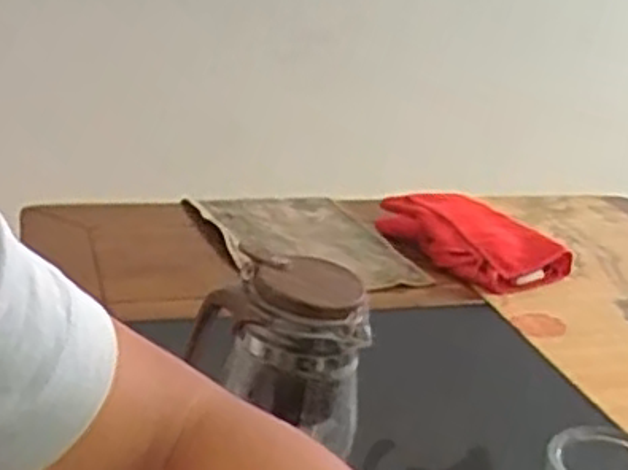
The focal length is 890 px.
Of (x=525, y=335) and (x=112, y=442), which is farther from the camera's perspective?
(x=525, y=335)

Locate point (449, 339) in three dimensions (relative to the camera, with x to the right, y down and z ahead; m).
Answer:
(0.126, 0.097, 0.835)

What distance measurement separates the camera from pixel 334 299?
1.774ft

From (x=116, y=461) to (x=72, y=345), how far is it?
48 mm

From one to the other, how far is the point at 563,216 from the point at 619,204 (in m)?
0.118

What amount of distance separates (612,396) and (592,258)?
28.3 centimetres

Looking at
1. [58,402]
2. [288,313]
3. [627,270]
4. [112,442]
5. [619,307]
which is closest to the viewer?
[58,402]

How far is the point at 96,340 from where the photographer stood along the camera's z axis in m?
0.316

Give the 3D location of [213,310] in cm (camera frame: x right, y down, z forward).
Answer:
(-6.8, 5.2, 61.0)

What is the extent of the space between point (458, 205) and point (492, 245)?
0.287ft

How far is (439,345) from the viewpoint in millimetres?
838

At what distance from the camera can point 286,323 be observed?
534mm

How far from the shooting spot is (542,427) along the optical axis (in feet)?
2.504

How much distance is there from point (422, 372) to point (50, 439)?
58.8cm

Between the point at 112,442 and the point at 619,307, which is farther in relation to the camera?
the point at 619,307

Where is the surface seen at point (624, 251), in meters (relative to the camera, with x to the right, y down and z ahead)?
(0.352, 0.019, 1.023)

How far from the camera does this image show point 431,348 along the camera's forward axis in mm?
837

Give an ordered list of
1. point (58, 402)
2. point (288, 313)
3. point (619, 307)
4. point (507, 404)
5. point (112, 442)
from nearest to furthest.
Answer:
point (58, 402)
point (112, 442)
point (288, 313)
point (507, 404)
point (619, 307)

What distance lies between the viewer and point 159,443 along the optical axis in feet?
1.065

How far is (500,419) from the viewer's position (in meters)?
0.791

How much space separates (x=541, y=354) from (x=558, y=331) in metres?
0.031

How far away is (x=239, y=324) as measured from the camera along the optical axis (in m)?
0.572

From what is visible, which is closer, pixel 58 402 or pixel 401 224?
pixel 58 402
